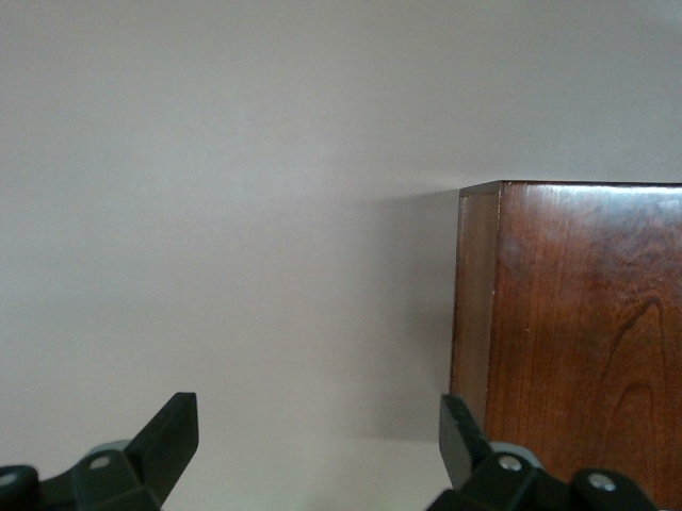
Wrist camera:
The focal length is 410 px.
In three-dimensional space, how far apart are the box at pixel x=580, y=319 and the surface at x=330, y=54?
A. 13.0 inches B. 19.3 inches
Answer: B. 19.3 inches
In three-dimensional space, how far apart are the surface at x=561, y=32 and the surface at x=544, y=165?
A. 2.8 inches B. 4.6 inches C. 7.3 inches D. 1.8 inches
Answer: C. 7.3 inches
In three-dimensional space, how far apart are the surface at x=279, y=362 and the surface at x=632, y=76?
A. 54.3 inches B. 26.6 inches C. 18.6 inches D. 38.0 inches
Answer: B. 26.6 inches
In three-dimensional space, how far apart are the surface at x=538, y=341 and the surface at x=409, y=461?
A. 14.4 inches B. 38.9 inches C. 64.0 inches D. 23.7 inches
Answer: A. 14.4 inches
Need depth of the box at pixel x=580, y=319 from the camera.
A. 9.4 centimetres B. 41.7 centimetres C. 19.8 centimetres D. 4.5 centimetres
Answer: B. 41.7 centimetres
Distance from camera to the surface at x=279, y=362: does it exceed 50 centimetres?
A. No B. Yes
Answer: B. Yes
